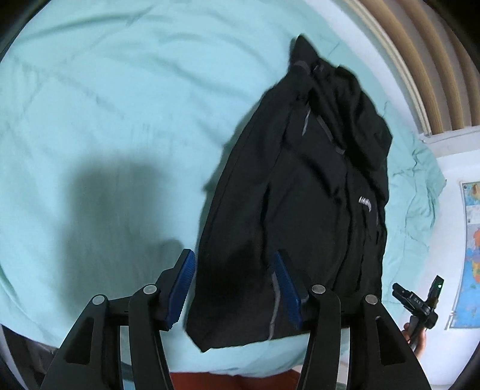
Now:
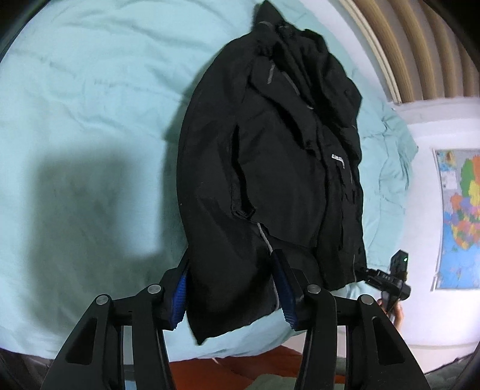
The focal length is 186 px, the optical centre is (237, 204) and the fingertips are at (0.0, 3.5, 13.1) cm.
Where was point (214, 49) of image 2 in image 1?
[253, 99]
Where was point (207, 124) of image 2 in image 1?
[241, 186]
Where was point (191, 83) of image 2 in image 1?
[232, 137]
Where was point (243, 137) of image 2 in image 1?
[273, 196]
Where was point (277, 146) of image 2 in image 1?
[306, 199]
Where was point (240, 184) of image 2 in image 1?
[262, 243]
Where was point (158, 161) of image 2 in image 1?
[197, 212]
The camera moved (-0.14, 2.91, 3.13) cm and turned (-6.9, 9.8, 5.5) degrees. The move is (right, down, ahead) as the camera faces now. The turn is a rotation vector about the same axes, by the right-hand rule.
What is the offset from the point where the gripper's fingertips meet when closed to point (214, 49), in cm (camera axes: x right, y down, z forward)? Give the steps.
Same point in image 1: (253, 99)
Lens distortion: too large to triangulate
Estimated depth ~ 17.7 cm
Right of the camera ~ -3.0 cm
Down from the camera ~ -20.0 cm
Offset = (right, down, depth) - fingertips = (-3.0, -20.0, 17.7) - (0.0, 3.5, 13.1) = (-3.0, -23.5, 4.6) cm
Would the fingertips close on that exact spot? no
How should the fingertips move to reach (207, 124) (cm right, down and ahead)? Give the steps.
Same point in image 1: (241, 186)
Lens distortion: too large to triangulate
Estimated depth ~ 13.3 cm
Right of the camera ~ -2.3 cm
Down from the camera ~ -6.2 cm
Offset = (right, down, depth) - fingertips = (-2.3, -6.2, 13.3) - (0.0, 3.5, 13.1) = (-2.3, -9.7, 0.2) cm
Would the fingertips close on that exact spot? no
